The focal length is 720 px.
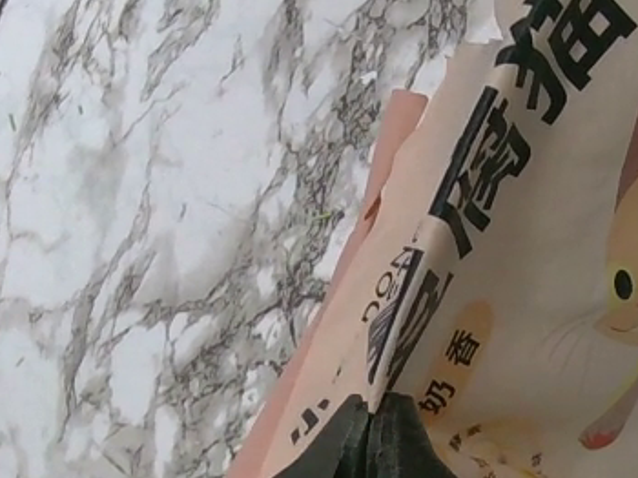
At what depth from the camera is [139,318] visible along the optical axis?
0.410 m

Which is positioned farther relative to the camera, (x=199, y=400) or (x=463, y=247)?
(x=199, y=400)

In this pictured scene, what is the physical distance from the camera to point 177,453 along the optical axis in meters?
0.376

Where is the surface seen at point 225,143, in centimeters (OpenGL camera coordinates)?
(-4.9, 5.0, -39.9)

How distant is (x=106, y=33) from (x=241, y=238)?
17.7cm

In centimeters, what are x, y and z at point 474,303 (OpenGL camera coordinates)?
(3.2, -1.3, -14.4)

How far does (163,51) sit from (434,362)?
34.4 cm

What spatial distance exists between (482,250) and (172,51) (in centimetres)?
33.3

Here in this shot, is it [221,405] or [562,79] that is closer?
[562,79]

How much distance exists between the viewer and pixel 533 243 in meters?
0.148

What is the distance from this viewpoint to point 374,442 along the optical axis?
4.36 inches

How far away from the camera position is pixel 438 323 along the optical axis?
140mm

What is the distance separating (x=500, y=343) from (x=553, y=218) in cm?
2.9

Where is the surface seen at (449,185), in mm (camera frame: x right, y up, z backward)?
(25, 10, -137)

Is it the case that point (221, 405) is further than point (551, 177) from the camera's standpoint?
Yes

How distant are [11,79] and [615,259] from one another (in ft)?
1.516

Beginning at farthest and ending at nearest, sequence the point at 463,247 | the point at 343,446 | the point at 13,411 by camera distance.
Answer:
the point at 13,411 → the point at 463,247 → the point at 343,446

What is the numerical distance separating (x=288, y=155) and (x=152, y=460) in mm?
177

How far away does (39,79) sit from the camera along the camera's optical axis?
1.642 feet

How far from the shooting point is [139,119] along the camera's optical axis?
0.440 meters

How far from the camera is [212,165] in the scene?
40.1 centimetres

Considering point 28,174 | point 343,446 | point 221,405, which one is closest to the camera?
point 343,446

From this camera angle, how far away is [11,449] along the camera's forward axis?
17.70 inches
